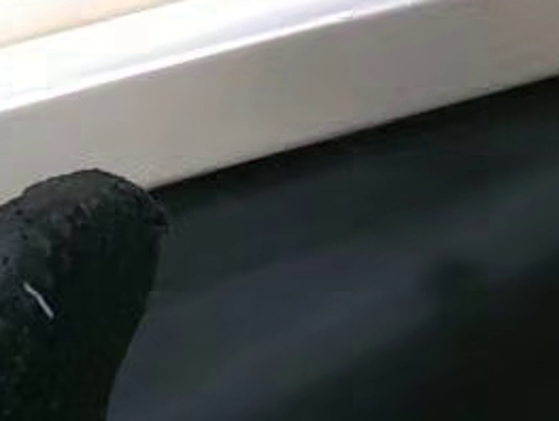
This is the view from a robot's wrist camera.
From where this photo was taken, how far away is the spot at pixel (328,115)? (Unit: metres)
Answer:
The camera is 0.201 m from the spot at pixel (328,115).
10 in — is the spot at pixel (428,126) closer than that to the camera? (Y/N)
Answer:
Y
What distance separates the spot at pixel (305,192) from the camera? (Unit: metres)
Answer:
Somewhere near 0.207 m.
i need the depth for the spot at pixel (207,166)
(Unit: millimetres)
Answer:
About 199 mm.
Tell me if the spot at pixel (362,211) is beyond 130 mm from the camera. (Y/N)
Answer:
Y
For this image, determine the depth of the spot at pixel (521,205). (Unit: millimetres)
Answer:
202 mm or so.
